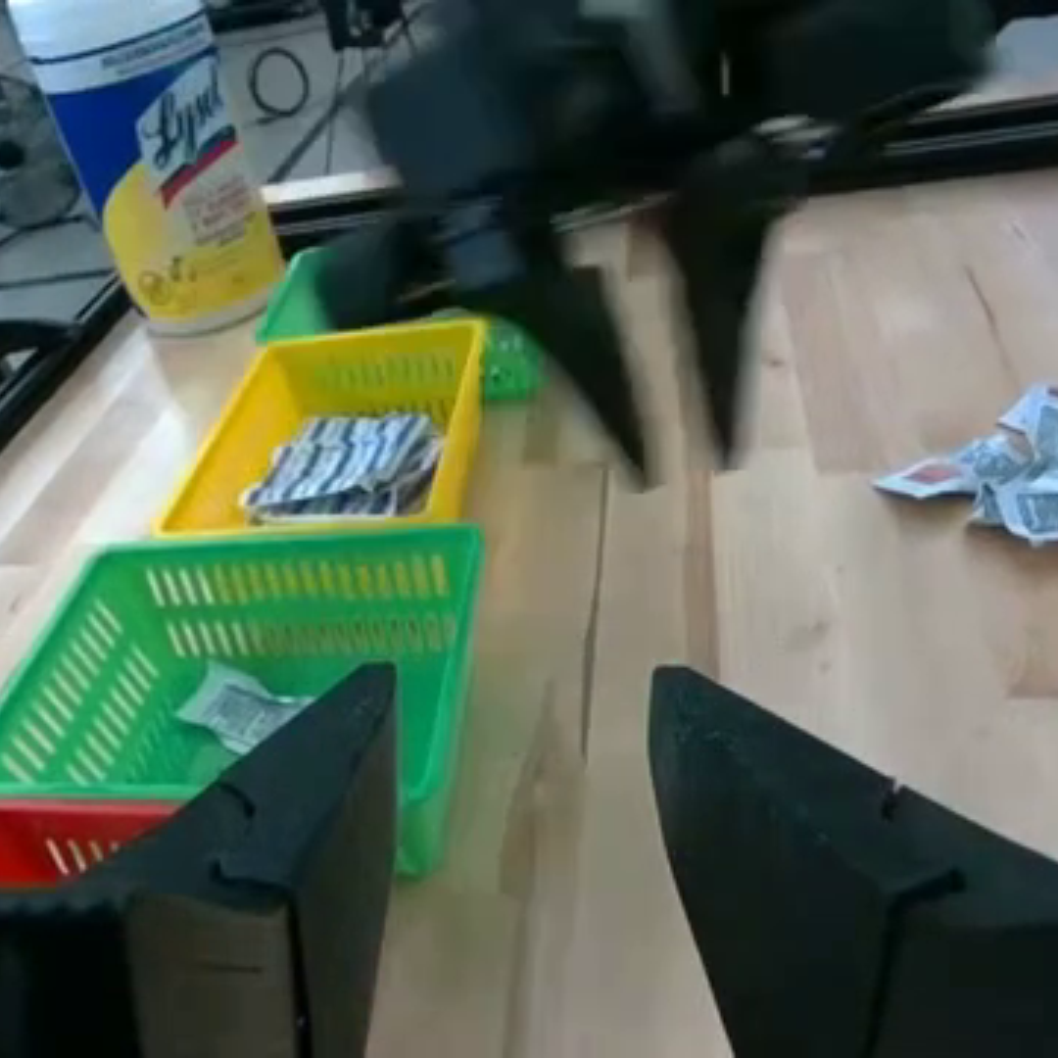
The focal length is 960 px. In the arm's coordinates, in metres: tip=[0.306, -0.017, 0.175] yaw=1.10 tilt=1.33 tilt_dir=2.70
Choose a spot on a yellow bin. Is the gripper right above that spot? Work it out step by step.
Yellow bin: at (345, 456)
Going straight down, the gripper lands: below the picture
Gap right in the picture ≈ -0.073 m
Gap up in the picture ≈ 0.297 m
Picture right, in the arm's axes = (cos(yaw), sin(yaw)) = (cos(1.10), sin(1.10)) = (0.454, 0.891)
Picture up, in the arm's axes = (-sin(yaw), cos(yaw)) = (-0.891, 0.454)
Move = gap right · picture right + gap up · picture up = -0.073 · (0.454, 0.891) + 0.297 · (-0.891, 0.454) = (-0.298, 0.070) m
Target = tip + move = (0.306, -0.017) + (-0.298, 0.070) = (0.008, 0.053) m
Distance to move = √((-0.298)² + 0.070²) = 0.306 m
Lined up (within 0.02 m)? 0.306 ≥ 0.02, so no
